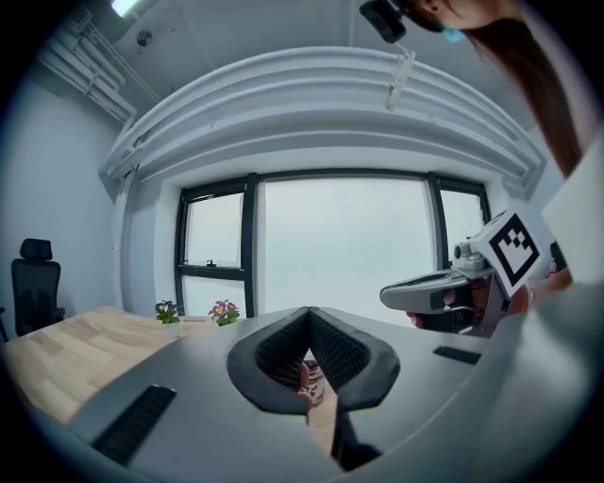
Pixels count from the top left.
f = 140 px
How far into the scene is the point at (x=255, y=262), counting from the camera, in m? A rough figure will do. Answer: 1.15 meters.
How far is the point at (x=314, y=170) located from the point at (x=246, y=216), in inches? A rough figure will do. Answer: 28 inches.
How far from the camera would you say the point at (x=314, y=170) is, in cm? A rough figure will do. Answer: 116 centimeters.
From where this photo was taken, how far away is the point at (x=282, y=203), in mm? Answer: 1206 millimeters.
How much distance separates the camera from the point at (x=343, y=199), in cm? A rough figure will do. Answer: 115 centimeters.
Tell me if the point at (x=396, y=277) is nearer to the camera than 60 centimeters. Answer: Nope.
